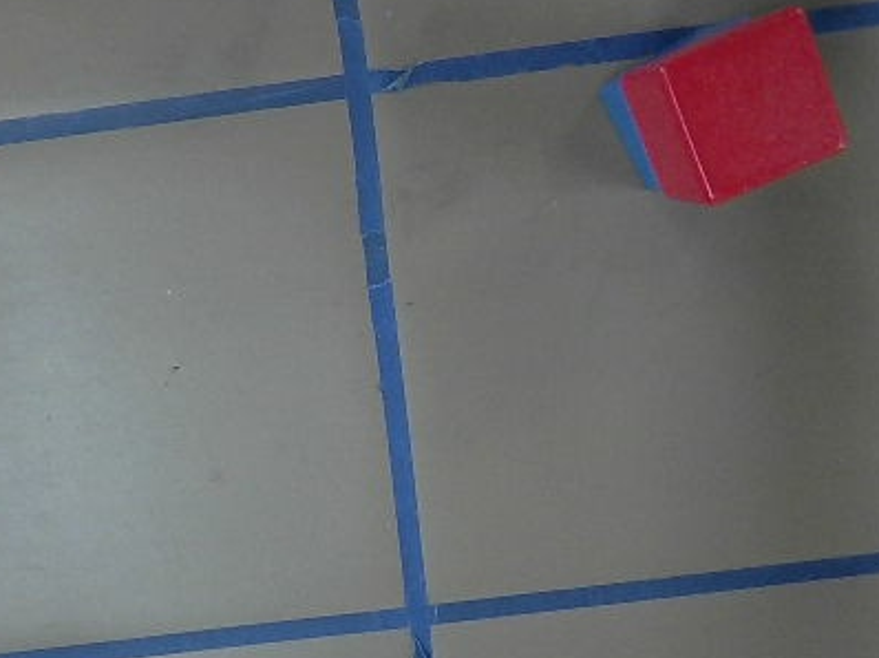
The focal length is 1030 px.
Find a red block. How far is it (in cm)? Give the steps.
Position in the image: (727, 113)
Opposite edges: (698, 40), (761, 187)
Apparent span = √((761 - 698)² + (187 - 40)²) = 160 px
Actual span ≈ 5.2 cm
Distance from the camera = focal length · actual span / apparent span = 1030 · 5.2 / 160 = 33.5 cm
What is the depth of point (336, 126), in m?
0.431
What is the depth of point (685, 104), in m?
0.335
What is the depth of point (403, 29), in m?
0.423
